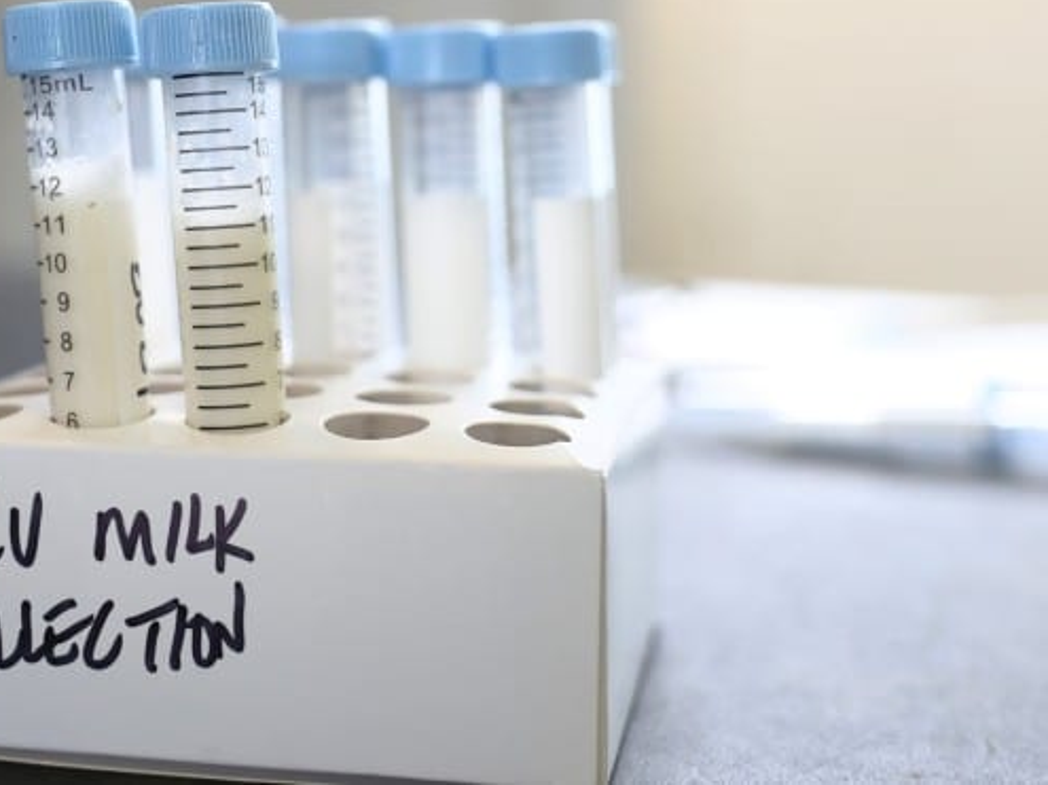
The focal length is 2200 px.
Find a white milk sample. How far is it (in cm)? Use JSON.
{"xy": [89, 293], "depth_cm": 37.2}
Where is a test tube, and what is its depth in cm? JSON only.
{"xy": [81, 204], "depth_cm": 37.0}
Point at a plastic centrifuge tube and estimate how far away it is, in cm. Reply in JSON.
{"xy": [221, 206], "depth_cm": 36.9}
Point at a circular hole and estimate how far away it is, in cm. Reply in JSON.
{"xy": [373, 426], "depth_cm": 38.7}
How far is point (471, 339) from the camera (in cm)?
43.4
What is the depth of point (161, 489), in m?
0.36
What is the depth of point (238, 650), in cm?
35.5
